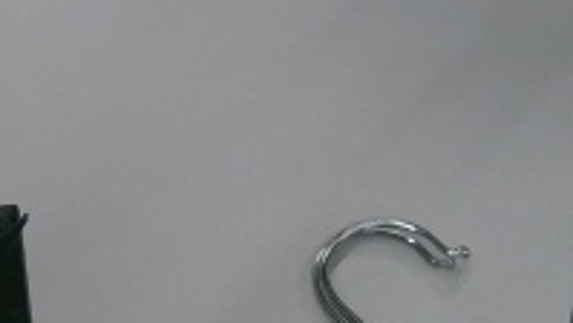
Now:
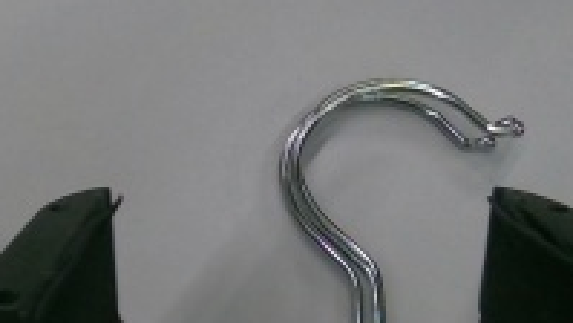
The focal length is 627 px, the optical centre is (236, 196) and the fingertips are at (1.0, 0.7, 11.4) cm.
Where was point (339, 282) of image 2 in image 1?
out of view
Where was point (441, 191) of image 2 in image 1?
[420, 293]
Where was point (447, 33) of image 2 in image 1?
[423, 189]
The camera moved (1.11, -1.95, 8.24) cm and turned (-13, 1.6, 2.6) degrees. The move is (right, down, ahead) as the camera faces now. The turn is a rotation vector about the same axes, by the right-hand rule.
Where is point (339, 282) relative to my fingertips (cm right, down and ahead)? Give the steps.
Match in image 1: out of view, so can't triangulate
Depth by eye ≈ 14.1 cm
Right of the camera = (x - centre x) × depth / focal length = (339 - 236) × 14.1 / 627 = 2.3 cm
Down from the camera = (y - centre y) × depth / focal length = (282 - 196) × 14.1 / 627 = 1.9 cm
From the fingertips = (right, down, depth) - fingertips = (2.3, 1.9, 14.1) - (1.0, 0.7, 11.4) = (1.3, 1.2, 2.7) cm
Is that point where the fingertips would close? no
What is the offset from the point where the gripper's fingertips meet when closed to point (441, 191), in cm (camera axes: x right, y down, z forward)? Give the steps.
Match in image 1: (420, 293)
Lens distortion: small
Without the rotation = (420, 293) rotated by (13, -1.6, -2.6) degrees = (401, 142)
Shift in y = 142 - 191 = -49 px
Pixels from centre = 142 - 196 = -54 px
Depth = (focal length × move down - pixels from centre × move ahead) / shift = (627 × (-1.95) - (-54) × 8.24) / (-49) = (-1222.65 - (-444.96)) / (-49) = -777.69 / (-49) = 15.9 cm
Right of the camera = (x - centre x) × depth / focal length = (441 - 236) × 15.9 / 627 = 5.2 cm
Down from the camera = (y - centre y) × depth / focal length = (191 - 196) × 15.9 / 627 = -0.1 cm
From the fingertips = (right, down, depth) - fingertips = (5.2, -0.1, 15.9) - (1.0, 0.7, 11.4) = (4.2, -0.8, 4.5) cm
Is that point where the fingertips would close? no
